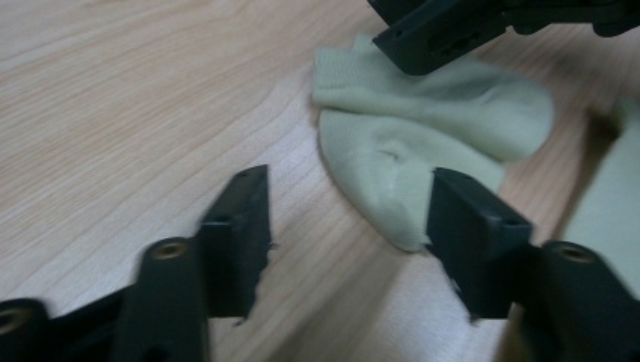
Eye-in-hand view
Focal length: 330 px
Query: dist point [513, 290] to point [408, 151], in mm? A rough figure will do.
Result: About 63 mm.
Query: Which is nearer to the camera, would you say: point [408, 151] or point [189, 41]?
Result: Point [408, 151].
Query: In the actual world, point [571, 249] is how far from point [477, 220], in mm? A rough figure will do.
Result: About 18 mm.
